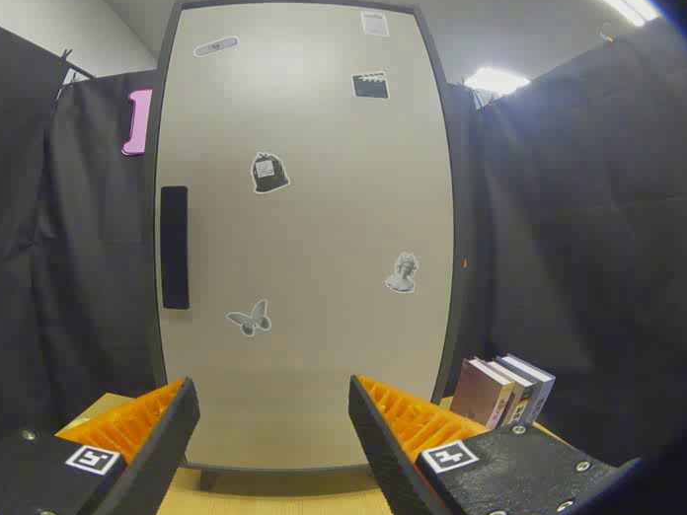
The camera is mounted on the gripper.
How far away does the tall beige cabinet at x=306, y=232 sit from the point where this was shot, in cm? Roughly is fine. 33 centimeters
how far between the spot at pixel x=131, y=157 and the tall beige cabinet at x=306, y=232
Use cm. Roughly is fine. 88 centimeters
How far into the scene is the spot at pixel x=294, y=149, counting from the camera, in cm? Roughly is fine. 32 centimeters
